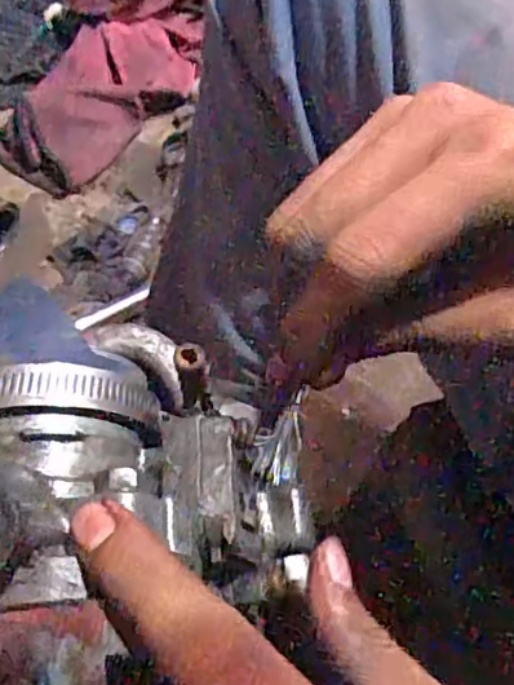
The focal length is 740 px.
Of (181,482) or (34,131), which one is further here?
(34,131)

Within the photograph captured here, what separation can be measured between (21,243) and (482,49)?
0.58 meters

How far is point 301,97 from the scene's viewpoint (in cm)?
43.9

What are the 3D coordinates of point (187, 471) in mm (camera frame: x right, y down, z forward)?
(-19, 34, 190)

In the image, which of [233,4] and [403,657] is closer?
[403,657]

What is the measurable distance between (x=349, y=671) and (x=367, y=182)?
0.420 ft

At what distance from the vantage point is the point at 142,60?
94.0 cm

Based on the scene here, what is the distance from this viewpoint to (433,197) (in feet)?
0.63

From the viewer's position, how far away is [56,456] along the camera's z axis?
199 millimetres

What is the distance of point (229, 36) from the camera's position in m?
0.46

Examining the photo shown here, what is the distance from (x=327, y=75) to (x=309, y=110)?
24mm

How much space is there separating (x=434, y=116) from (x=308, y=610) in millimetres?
137

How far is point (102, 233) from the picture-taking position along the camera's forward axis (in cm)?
86.8

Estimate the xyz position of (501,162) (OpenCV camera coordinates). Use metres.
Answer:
(0.059, -0.044, 0.192)

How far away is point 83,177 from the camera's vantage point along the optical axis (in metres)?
0.92

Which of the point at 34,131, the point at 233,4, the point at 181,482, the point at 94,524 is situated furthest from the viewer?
the point at 34,131

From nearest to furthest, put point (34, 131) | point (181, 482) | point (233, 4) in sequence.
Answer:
point (181, 482)
point (233, 4)
point (34, 131)

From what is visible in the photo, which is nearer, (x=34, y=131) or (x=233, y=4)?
(x=233, y=4)

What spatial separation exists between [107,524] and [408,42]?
0.33 m

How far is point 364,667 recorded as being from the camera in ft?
0.62

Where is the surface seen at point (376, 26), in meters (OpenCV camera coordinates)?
(0.060, -0.165, 0.402)

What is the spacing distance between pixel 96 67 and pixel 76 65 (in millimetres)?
25

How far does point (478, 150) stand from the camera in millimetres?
195
